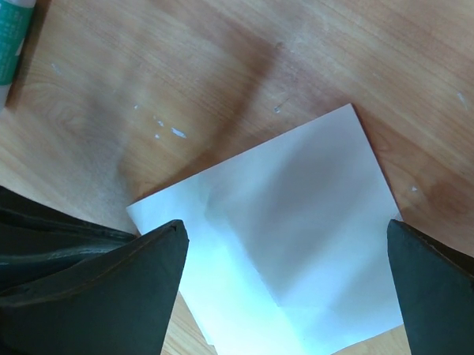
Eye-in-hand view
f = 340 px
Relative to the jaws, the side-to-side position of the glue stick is 0.13 m to the left.
